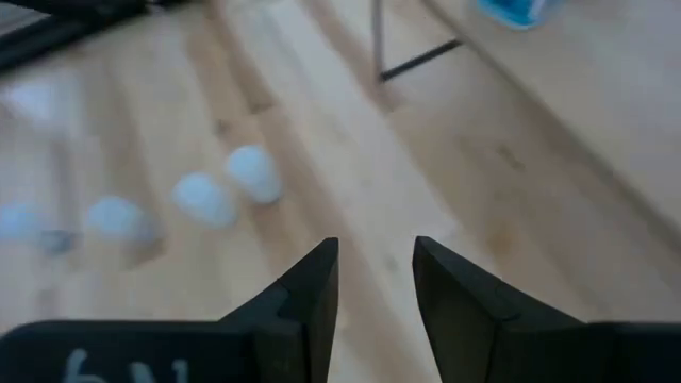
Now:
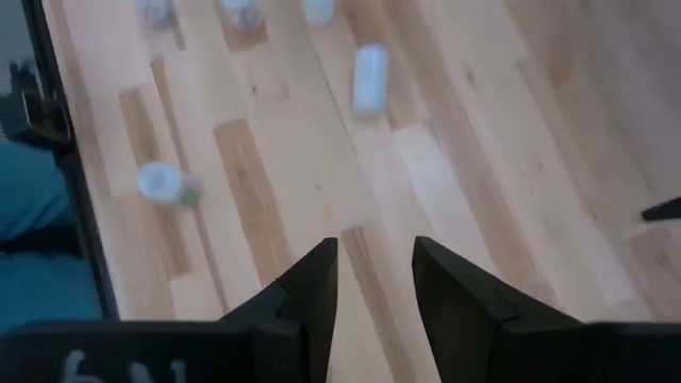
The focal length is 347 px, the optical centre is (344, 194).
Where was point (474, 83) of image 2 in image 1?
[399, 270]
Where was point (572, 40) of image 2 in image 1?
[509, 199]
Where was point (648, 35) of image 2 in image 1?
[596, 180]
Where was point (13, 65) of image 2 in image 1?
out of view
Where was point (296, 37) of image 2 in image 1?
[196, 243]
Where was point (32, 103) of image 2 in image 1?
out of view
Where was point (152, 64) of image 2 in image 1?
[42, 296]
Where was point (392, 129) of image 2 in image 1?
hidden
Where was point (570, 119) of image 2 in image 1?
hidden
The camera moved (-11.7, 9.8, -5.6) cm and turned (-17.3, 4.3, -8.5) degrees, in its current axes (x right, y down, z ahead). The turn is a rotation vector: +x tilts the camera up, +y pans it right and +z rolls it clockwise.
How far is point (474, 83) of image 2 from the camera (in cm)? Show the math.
Match in image 1: (399, 270)
Lens distortion: small
Corrected for the turn = (399, 270) rotated by (17.3, -4.3, 8.5) degrees = (368, 169)
Shift in x = 368 - 474 = -106 px
Pixels from centre = 368 - 344 = 24 px
Depth = (focal length * move right - pixels from centre * move ahead) / shift = (347 * (-11.7) - 24 * (-5.6)) / (-106) = (-4059.9 - (-134.4)) / (-106) = -3925.5 / (-106) = 37.0 cm
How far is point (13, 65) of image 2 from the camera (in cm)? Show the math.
Match in image 1: out of view, so can't triangulate
Depth ≈ 34.7 cm
